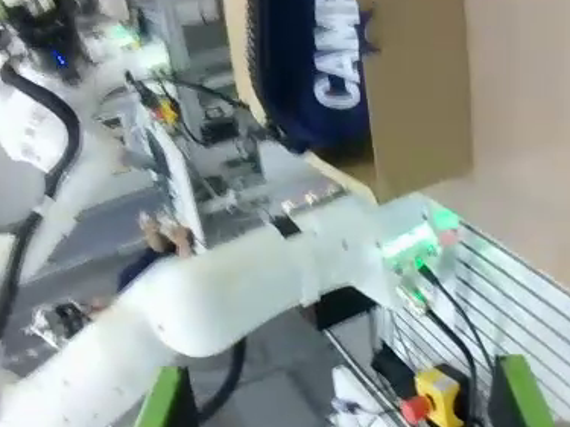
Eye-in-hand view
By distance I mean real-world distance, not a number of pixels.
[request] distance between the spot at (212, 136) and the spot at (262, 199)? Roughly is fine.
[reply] That's roughly 41 cm.
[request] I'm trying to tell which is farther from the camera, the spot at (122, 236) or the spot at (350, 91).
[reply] Farther: the spot at (122, 236)
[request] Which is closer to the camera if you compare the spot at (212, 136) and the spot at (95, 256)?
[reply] the spot at (212, 136)
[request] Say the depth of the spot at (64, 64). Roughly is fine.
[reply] Roughly 65 cm from the viewpoint.
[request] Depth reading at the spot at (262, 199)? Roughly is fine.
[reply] 239 cm from the camera.
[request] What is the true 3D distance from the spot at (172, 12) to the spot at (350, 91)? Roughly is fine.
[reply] They're about 169 cm apart.
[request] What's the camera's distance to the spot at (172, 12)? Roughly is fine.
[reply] I'd estimate 191 cm.
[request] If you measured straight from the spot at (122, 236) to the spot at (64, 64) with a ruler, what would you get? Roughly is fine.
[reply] Just about 434 cm.
